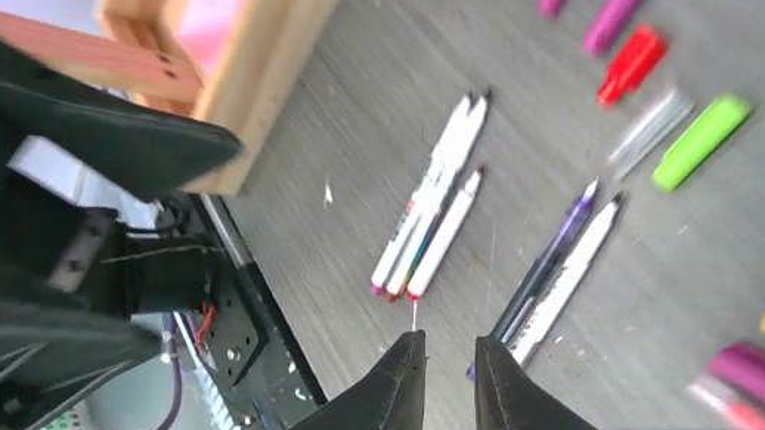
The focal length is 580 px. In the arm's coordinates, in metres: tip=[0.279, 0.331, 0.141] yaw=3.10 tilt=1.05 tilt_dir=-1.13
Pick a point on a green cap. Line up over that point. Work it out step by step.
Green cap: at (725, 114)
Spot straight below the gripper: (645, 318)
Offset right in the picture ≈ 0.038 m
Offset up in the picture ≈ 0.080 m
Picture right, in the arm's axes = (cos(yaw), sin(yaw)) = (cos(3.10), sin(3.10)) = (-0.999, 0.042)
Picture up, in the arm's axes = (-sin(yaw), cos(yaw)) = (-0.042, -0.999)
Move = offset right * picture right + offset up * picture up = 0.038 * (-0.999, 0.042) + 0.080 * (-0.042, -0.999) = (-0.041, -0.078) m
New position = tip + move = (0.279, 0.331) + (-0.041, -0.078) = (0.238, 0.253) m
Distance to move = sqrt((-0.041)^2 + (-0.078)^2) = 0.088 m
Lined up before moving (within 0.02 m)? 0.088 >= 0.02, so no
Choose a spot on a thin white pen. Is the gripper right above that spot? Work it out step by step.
Thin white pen: at (462, 203)
Spot straight below the gripper: (645, 318)
Offset right in the picture ≈ -0.096 m
Offset up in the picture ≈ 0.058 m
Picture right, in the arm's axes = (cos(yaw), sin(yaw)) = (cos(3.10), sin(3.10)) = (-0.999, 0.042)
Picture up, in the arm's axes = (-sin(yaw), cos(yaw)) = (-0.042, -0.999)
Move = offset right * picture right + offset up * picture up = -0.096 * (-0.999, 0.042) + 0.058 * (-0.042, -0.999) = (0.093, -0.062) m
New position = tip + move = (0.279, 0.331) + (0.093, -0.062) = (0.372, 0.269) m
Distance to move = sqrt(0.093^2 + (-0.062)^2) = 0.112 m
Lined up (within 0.02 m)? 0.112 >= 0.02, so no
